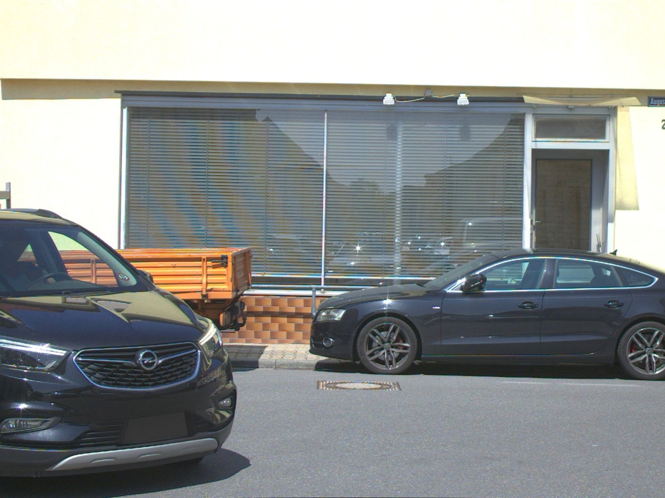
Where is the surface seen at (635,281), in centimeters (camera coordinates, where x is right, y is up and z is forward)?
(329, -36, 1547)

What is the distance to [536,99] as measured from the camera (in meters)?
18.1

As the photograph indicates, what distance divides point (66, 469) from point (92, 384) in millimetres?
485

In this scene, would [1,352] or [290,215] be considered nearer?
[1,352]

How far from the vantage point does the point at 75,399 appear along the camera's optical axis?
25.2 feet

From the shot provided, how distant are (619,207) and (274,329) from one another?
15.4 feet

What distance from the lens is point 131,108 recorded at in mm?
18266

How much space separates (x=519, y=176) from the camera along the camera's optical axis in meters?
22.1

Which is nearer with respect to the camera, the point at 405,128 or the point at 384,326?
the point at 384,326

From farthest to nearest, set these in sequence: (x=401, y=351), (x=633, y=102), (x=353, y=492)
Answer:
(x=633, y=102), (x=401, y=351), (x=353, y=492)

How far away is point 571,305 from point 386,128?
4227 mm

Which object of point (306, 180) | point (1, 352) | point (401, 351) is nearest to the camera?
point (1, 352)

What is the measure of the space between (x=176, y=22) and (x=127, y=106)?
1239 mm

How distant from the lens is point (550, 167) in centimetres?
2205

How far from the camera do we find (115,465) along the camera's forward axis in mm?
7812

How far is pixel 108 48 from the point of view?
18.1 meters

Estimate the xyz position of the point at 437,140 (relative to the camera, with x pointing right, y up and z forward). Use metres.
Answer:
(1.64, 1.68, 22.14)

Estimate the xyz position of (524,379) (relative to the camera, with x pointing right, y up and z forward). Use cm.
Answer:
(201, -136, 1485)

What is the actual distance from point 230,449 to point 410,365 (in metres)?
7.03

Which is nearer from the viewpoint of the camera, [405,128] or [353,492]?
[353,492]

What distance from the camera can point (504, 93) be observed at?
18.1 metres

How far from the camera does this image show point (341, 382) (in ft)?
45.1

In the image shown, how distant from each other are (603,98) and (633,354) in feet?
13.5
